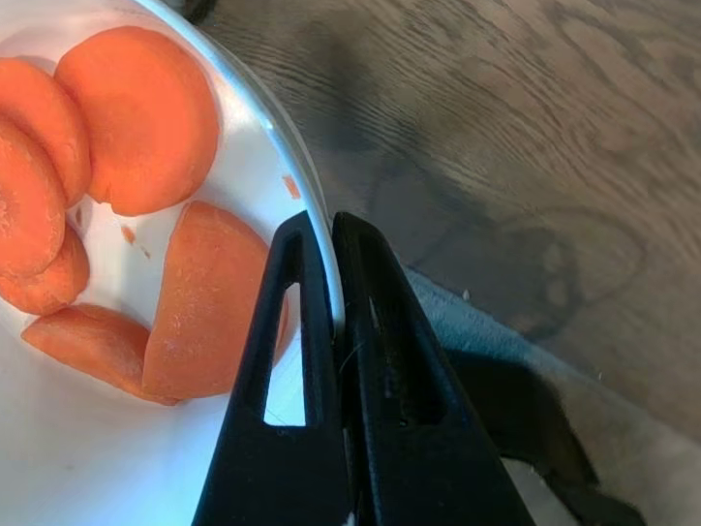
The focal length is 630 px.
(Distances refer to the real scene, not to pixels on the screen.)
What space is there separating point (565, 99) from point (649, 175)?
126mm

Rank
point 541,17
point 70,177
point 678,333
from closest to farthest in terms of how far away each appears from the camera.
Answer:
point 70,177 → point 541,17 → point 678,333

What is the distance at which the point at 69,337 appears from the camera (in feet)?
0.501

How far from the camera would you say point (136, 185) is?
0.451ft

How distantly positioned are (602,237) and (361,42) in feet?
1.142

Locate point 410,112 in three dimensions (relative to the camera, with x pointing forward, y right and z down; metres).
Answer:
(0.667, 0.061, -0.159)

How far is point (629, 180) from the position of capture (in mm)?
690

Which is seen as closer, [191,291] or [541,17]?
[191,291]

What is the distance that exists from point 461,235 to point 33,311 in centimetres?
62.5

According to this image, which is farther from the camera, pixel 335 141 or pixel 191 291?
pixel 335 141

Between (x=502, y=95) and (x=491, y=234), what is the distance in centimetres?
16.6

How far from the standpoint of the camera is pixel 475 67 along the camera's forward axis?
25.07 inches

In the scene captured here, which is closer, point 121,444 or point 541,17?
point 121,444

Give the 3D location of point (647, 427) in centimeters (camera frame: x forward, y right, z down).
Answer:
(88.5, 39.6, 22.2)

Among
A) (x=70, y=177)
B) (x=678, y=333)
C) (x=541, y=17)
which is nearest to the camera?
(x=70, y=177)

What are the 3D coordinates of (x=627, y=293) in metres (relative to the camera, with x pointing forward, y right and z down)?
(0.778, 0.326, 0.037)

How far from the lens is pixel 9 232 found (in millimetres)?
130

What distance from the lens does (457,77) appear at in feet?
2.109

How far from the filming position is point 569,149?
67.6cm

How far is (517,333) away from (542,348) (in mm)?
40

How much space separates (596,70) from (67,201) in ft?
1.994

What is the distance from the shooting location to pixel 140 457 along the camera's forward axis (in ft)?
0.493

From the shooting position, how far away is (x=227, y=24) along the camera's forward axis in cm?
62.7
